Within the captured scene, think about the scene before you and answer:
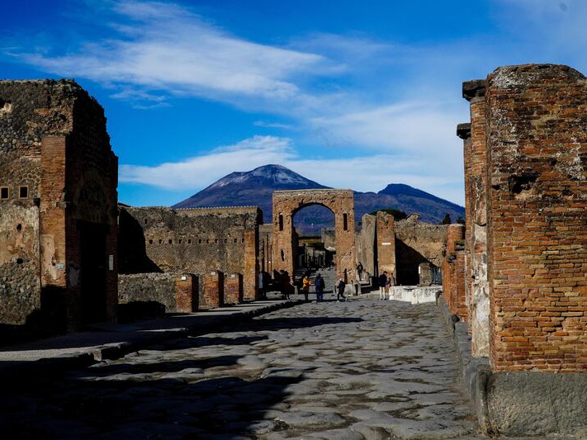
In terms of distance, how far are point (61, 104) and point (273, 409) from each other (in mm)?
8872

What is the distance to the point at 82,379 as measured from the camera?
7.76 meters

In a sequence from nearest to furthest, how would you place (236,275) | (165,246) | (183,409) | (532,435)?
(532,435)
(183,409)
(236,275)
(165,246)

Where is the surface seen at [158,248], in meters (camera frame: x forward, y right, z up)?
(35.61, -6.85, -1.46)

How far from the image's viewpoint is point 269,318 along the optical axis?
17226mm

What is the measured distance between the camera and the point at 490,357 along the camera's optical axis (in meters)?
5.37

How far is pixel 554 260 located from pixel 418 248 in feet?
112

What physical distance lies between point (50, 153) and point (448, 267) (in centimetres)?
831

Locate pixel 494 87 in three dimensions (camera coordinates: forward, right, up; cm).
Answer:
(521, 149, 98)

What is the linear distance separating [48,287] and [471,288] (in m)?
7.62

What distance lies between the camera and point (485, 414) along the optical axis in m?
4.93

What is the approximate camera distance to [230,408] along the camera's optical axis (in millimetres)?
5999

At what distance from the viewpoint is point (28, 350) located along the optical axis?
31.6 ft

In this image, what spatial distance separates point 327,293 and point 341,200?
646 centimetres

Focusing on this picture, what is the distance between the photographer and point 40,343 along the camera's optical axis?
1070 centimetres

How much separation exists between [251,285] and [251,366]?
16676 mm

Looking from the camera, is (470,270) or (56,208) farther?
(56,208)

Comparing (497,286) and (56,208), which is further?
(56,208)

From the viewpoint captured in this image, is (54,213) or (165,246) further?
(165,246)

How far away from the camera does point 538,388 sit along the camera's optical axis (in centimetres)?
490

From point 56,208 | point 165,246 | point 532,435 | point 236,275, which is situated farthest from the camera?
point 165,246

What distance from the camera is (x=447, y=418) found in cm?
536

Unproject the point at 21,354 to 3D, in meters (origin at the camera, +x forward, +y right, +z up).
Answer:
(9.08, -3.50, -1.73)
